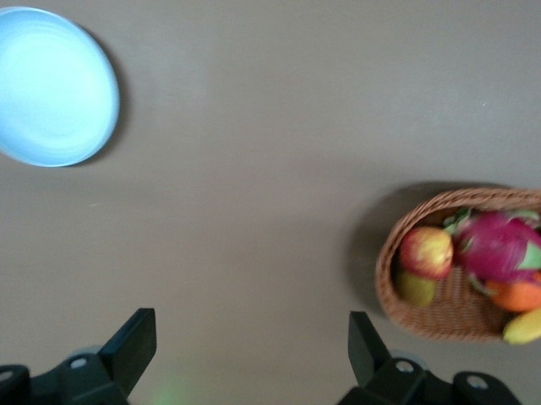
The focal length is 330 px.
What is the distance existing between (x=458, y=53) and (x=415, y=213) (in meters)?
0.235

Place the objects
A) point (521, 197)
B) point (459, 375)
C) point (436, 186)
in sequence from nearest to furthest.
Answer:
point (459, 375), point (521, 197), point (436, 186)

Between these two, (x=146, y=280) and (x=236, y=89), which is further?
(x=146, y=280)

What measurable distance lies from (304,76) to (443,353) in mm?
541

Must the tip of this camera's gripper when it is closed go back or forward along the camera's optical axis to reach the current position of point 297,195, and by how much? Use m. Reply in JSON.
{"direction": "forward", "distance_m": 0.341}

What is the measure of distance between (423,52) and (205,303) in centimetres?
50.7

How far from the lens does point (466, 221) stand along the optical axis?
1.487ft

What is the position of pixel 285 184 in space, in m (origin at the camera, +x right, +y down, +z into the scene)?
(0.018, -0.033, 0.500)

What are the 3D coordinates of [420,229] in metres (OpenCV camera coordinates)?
(0.202, 0.033, 0.448)

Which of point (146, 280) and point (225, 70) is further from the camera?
point (146, 280)

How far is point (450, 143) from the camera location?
49.1cm

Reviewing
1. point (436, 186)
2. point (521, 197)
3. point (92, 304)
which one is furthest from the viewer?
point (92, 304)

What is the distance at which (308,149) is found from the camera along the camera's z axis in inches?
19.16

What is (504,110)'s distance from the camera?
1.572 feet

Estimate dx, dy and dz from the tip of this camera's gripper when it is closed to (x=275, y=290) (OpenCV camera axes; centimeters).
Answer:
(1.5, 7.9, 38.4)

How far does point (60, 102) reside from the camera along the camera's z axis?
0.450m

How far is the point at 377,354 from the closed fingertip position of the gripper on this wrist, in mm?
69

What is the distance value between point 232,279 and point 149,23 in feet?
1.291

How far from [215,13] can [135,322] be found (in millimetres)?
429

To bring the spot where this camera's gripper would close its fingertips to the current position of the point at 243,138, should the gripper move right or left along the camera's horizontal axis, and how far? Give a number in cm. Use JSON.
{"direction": "left", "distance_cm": 3.4}

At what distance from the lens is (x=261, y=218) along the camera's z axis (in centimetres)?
51.4

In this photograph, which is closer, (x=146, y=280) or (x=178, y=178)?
(x=178, y=178)

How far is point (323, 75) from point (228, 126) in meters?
0.152

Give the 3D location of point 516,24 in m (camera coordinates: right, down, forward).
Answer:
(0.334, -0.250, 0.449)

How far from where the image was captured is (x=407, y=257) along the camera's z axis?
447mm

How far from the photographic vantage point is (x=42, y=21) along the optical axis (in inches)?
16.45

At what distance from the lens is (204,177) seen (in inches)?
19.38
